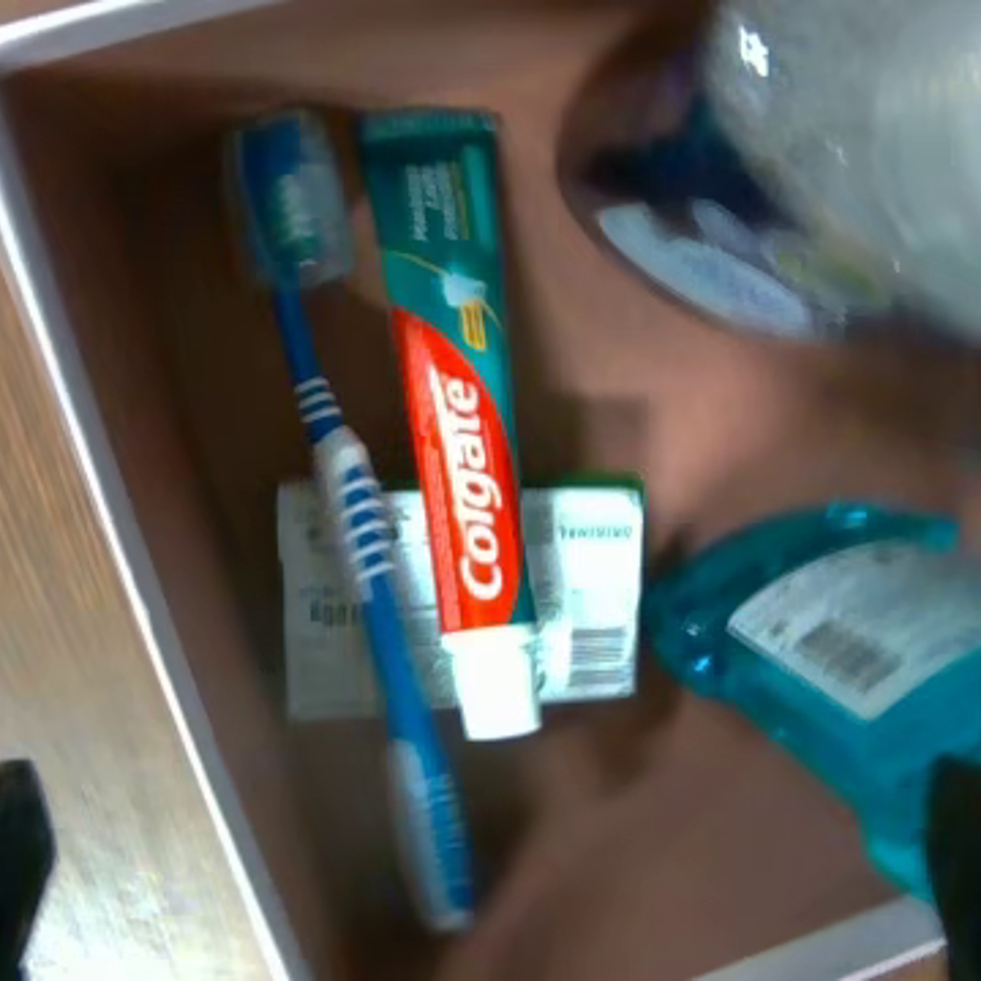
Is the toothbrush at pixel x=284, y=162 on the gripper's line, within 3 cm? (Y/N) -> N
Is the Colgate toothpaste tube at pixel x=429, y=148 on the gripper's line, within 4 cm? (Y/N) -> N
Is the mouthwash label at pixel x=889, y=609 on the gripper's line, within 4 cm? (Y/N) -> N
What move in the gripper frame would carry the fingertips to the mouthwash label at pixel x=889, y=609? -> 0.084 m to the right, then 0.024 m down, then 0.079 m forward
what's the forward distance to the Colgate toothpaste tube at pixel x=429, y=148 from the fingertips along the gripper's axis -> 0.139 m
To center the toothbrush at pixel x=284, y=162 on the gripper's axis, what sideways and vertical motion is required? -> 0.042 m to the left, then 0.055 m up
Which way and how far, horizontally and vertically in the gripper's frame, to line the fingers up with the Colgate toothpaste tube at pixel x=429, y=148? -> 0.009 m to the left, then 0.058 m up
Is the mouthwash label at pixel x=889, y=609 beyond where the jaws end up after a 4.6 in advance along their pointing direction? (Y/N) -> N
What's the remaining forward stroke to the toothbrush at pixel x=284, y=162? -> 0.141 m
